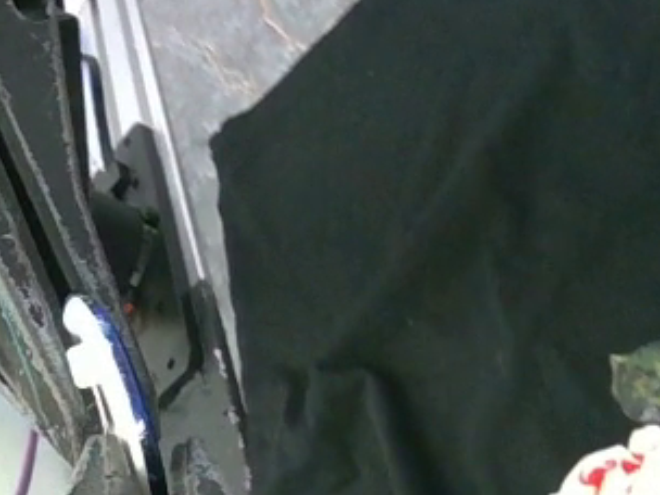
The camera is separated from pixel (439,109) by 39.3 cm.
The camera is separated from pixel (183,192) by 53.2 cm.
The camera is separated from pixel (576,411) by 30.1 cm.
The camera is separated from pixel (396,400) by 34.7 cm.
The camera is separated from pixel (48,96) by 16.4 cm.
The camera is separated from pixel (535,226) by 33.6 cm.
